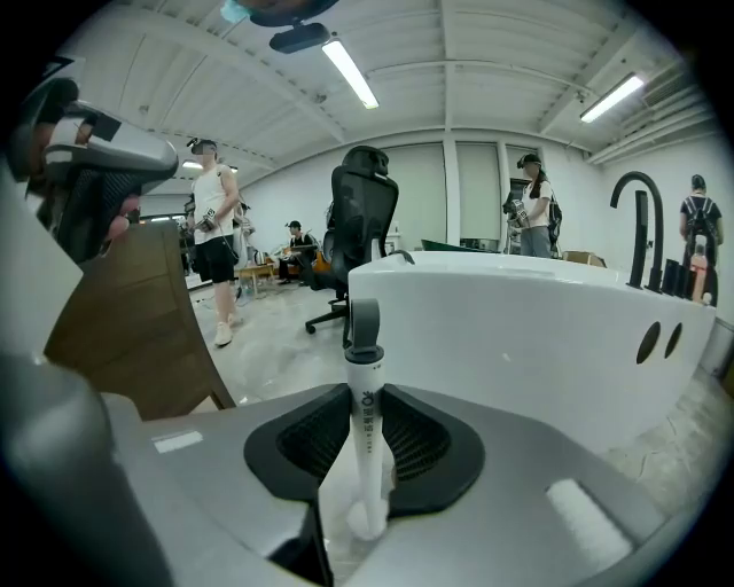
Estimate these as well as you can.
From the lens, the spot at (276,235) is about 380.9 centimeters away.
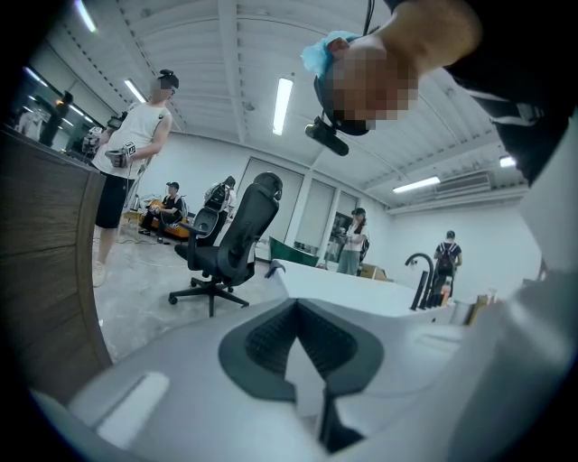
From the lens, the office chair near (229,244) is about 79.1 centimeters away.
